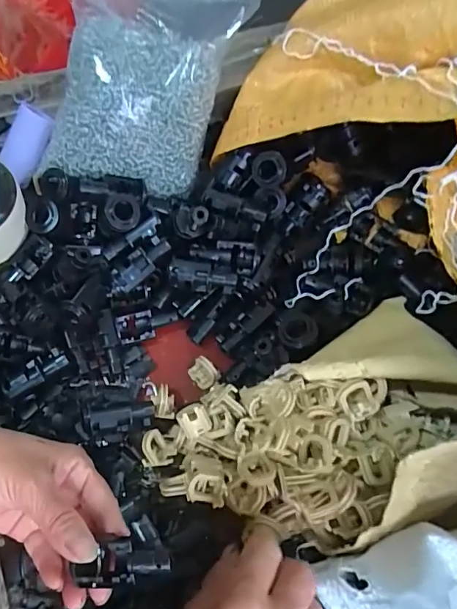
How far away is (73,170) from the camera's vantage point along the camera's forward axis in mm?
362

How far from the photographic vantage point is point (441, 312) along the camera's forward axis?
0.382 meters

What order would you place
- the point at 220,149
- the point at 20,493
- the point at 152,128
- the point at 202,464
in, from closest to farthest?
the point at 20,493, the point at 202,464, the point at 152,128, the point at 220,149

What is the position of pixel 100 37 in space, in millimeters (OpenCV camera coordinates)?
(-100, -199, 344)

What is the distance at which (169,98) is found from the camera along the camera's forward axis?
0.346m

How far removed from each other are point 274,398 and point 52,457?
156 mm

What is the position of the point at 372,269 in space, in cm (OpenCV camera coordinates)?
(10.6, -2.5, 39.5)

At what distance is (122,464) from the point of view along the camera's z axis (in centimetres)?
31.1

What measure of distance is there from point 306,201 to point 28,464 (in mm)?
299

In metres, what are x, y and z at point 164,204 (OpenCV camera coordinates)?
(-0.060, -0.086, 0.398)

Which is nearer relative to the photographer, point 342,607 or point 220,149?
point 342,607

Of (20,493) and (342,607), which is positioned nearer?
(20,493)

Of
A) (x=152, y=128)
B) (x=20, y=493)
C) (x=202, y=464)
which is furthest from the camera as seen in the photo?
(x=152, y=128)

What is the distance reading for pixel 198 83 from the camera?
35.7 cm

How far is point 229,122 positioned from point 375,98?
11.2 cm

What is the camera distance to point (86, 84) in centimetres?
33.7

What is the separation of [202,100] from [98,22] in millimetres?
96

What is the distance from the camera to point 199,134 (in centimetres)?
38.3

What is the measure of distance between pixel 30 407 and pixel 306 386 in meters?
0.203

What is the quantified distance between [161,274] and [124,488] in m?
0.165

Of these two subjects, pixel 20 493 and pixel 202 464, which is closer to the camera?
pixel 20 493

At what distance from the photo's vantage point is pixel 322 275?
1.258 feet

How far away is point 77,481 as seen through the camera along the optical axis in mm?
249
